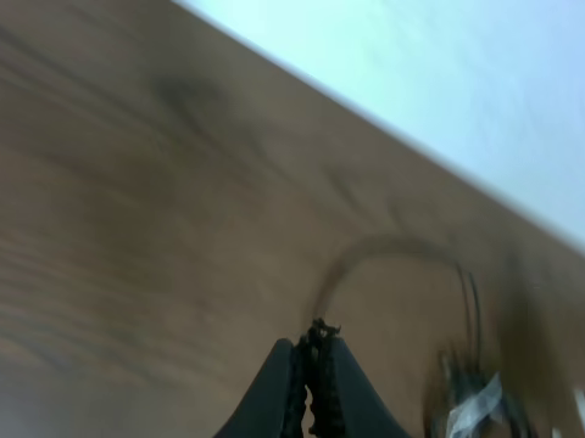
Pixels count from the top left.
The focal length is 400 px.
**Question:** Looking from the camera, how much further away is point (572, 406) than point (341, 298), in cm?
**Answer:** 16.8 cm.

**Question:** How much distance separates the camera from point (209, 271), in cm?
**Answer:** 35.8 cm.

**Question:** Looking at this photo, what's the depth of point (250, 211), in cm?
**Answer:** 39.1 cm.

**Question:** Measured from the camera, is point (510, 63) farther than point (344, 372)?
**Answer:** Yep.

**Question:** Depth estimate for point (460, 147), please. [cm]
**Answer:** 51.8 cm.

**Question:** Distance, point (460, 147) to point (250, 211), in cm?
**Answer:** 30.6 cm.

